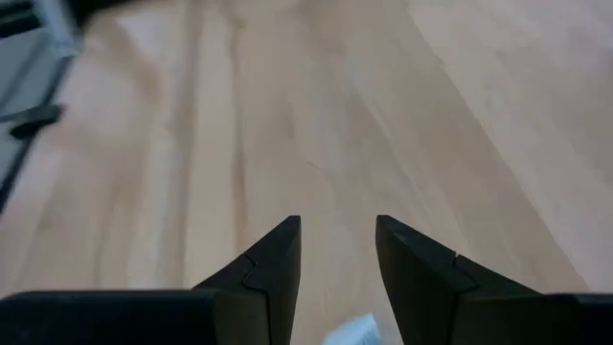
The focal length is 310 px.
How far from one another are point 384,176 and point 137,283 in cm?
19.2

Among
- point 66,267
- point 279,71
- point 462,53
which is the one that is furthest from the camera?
point 279,71

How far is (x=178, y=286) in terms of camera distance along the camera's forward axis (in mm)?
211

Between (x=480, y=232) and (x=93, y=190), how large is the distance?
31.1 centimetres

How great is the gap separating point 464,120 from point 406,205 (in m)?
0.088

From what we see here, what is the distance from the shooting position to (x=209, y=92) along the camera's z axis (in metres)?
0.318

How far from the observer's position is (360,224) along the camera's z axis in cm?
21.0

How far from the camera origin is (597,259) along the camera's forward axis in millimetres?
173

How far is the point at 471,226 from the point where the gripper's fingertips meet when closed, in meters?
0.128

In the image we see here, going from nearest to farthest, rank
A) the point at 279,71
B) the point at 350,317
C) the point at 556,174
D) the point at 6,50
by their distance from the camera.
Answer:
the point at 350,317, the point at 556,174, the point at 279,71, the point at 6,50

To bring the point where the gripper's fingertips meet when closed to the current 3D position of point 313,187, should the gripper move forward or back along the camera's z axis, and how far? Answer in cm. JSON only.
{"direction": "forward", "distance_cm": 12.4}

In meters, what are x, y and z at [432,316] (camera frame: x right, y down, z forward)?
(0.027, 0.031, 0.068)

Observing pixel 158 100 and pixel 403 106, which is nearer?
pixel 403 106

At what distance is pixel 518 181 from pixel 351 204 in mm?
112

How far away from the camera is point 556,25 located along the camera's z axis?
0.905ft

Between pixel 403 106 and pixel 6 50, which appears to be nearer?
pixel 403 106

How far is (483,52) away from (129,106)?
0.354 m

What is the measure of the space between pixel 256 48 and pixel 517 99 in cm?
25.9

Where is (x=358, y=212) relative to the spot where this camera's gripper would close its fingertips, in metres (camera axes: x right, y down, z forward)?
(0.025, 0.008, 0.106)

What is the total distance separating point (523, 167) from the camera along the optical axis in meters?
0.210

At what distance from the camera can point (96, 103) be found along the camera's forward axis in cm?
34.5

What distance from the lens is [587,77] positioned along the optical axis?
0.786 ft

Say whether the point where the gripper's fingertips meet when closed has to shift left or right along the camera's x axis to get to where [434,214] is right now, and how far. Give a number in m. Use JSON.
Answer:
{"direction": "right", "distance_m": 0.073}

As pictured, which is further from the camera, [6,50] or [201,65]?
[6,50]

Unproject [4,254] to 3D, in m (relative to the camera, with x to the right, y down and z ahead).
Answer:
(-0.250, 0.066, 0.253)

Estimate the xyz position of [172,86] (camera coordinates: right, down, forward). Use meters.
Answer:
(-0.147, -0.095, 0.335)

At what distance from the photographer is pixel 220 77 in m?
0.329
